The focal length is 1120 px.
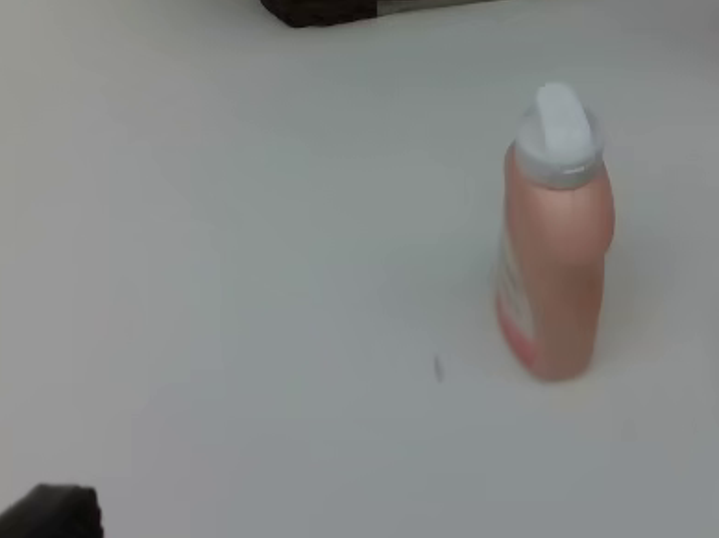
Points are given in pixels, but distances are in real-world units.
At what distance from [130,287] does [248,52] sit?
0.448ft

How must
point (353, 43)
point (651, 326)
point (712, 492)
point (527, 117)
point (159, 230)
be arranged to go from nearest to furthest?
point (527, 117)
point (712, 492)
point (651, 326)
point (159, 230)
point (353, 43)

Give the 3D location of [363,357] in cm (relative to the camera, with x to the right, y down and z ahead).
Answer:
(0.1, 3.4, 43.0)

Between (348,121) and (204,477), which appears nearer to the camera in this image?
(204,477)

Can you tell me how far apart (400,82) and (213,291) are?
13.5 centimetres

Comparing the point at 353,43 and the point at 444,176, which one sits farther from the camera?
the point at 353,43

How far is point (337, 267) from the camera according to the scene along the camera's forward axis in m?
0.456

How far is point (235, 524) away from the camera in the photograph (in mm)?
396

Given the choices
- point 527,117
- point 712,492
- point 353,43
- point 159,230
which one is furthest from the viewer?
point 353,43

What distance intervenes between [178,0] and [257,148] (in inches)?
4.22

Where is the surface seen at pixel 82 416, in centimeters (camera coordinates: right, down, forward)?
(-10.2, 5.4, 42.6)

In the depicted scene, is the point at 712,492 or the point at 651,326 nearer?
the point at 712,492

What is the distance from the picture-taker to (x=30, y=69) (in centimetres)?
53.3

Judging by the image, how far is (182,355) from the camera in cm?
43.7

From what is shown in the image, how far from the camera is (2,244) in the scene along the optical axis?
0.475 meters

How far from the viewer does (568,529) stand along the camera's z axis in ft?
1.261

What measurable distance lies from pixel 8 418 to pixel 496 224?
20.2cm

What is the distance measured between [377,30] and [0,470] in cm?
25.8

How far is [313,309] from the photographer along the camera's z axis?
445 millimetres

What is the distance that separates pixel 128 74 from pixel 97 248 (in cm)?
10.0

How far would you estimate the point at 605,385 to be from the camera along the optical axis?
415mm

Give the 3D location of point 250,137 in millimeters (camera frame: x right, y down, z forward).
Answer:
(-48, -58, 500)

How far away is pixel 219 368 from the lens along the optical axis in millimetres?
433
